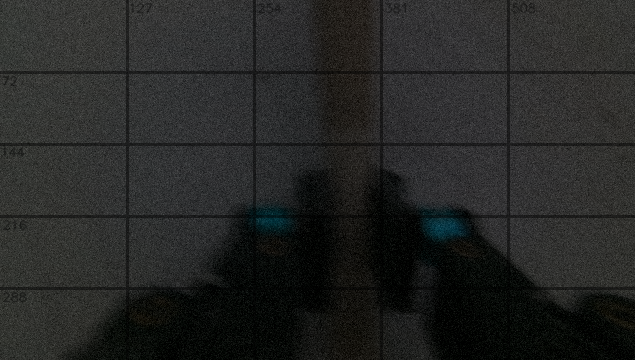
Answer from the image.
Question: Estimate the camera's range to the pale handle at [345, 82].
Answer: Approx. 0.082 m

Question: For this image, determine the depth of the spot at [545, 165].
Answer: Approx. 0.123 m

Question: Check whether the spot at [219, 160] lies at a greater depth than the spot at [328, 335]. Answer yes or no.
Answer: Yes

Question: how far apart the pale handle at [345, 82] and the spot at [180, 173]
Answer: Approx. 0.074 m

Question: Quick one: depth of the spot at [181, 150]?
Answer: Approx. 0.126 m

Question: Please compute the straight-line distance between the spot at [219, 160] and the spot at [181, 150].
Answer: Approx. 0.016 m

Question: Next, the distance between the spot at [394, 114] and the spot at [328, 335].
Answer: Approx. 0.088 m

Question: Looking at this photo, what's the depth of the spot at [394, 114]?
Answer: Approx. 0.133 m

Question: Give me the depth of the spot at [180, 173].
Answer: Approx. 0.121 m

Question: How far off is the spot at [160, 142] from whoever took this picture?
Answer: Approx. 0.127 m

